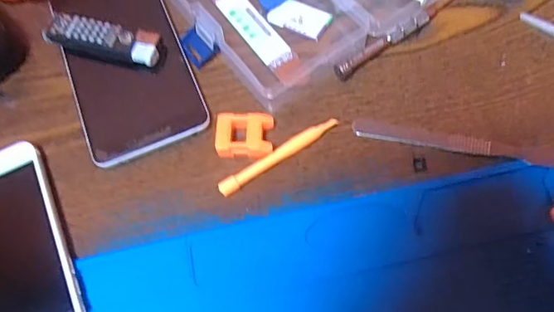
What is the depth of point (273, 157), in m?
0.295
